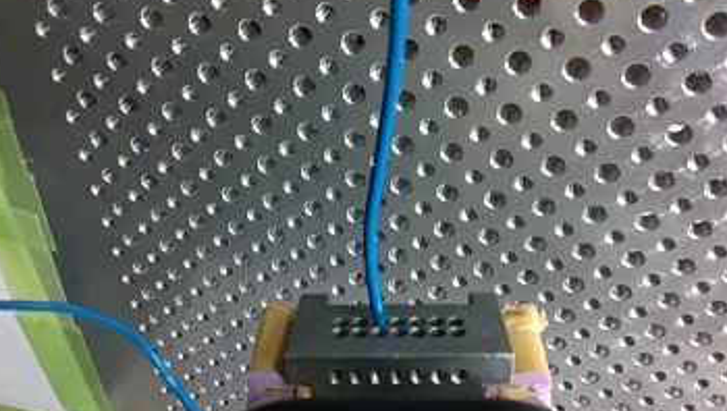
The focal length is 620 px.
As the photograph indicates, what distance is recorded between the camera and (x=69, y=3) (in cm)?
25.4

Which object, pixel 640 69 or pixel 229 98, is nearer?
pixel 640 69

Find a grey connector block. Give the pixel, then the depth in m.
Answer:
(397, 347), 0.110 m

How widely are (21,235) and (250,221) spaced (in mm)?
141

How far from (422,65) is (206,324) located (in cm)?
20.6

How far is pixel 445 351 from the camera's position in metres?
0.108

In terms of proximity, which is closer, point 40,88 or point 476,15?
point 476,15

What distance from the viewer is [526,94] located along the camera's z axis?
0.228 m

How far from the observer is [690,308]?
0.874 feet

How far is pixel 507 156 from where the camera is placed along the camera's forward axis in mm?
247

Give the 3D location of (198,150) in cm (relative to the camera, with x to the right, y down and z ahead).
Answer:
(-7.3, -2.4, 28.2)

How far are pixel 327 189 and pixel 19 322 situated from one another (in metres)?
0.251

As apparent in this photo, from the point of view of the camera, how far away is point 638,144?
0.228m

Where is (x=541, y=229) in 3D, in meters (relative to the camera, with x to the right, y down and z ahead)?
(0.075, 0.010, 0.262)

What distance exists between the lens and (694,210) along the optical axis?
23.8 centimetres

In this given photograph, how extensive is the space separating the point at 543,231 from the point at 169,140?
0.550ft

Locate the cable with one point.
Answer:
(383,177)

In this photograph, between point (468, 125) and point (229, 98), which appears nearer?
point (468, 125)

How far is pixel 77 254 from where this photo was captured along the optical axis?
34.8 centimetres
